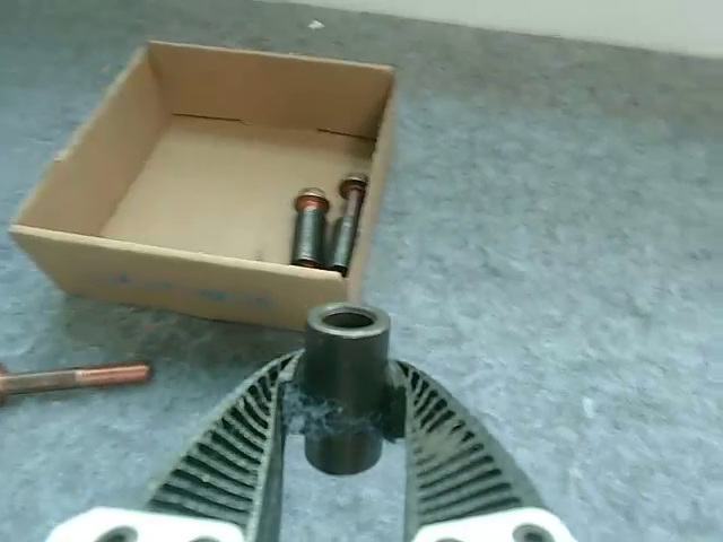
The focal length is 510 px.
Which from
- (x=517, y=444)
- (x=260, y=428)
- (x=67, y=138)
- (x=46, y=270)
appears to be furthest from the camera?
(x=67, y=138)

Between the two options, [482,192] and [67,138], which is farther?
[67,138]

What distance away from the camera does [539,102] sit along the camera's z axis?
359 millimetres

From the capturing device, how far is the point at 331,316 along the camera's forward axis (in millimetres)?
114

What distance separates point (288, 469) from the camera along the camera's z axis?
0.21 m

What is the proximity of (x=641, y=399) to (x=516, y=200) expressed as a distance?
0.425ft

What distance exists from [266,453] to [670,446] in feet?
0.66

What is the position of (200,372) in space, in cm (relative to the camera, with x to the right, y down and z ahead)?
(-8.3, 4.8, 24.2)

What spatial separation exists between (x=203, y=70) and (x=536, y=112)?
8.66 inches

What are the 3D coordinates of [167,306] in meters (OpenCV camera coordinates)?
(-0.105, 0.018, 0.258)

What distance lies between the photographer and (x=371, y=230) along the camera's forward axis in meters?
0.28

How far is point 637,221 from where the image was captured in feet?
0.97

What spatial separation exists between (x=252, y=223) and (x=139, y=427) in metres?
0.12

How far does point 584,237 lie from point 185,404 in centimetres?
22.6

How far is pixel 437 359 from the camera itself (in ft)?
0.80

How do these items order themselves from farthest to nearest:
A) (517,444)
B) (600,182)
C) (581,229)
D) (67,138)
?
(67,138) → (600,182) → (581,229) → (517,444)

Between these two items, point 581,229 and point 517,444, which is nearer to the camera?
point 517,444

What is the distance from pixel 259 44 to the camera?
1.320ft

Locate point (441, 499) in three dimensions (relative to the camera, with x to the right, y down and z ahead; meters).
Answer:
(0.011, 0.037, 0.082)

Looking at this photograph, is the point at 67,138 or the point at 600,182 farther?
the point at 67,138

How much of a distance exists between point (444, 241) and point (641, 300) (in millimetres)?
106

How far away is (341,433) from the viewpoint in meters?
0.11

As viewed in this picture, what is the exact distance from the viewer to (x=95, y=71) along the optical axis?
1.268 feet
